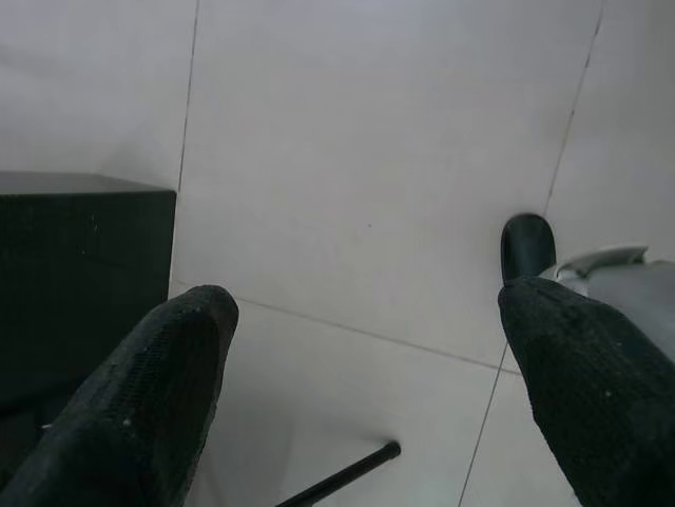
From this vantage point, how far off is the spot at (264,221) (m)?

0.695

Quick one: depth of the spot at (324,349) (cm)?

70.5

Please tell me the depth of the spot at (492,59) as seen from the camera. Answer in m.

0.570

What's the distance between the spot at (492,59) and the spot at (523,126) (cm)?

9.9

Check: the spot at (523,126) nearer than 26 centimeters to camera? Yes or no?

no

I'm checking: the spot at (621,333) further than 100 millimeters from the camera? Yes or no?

no

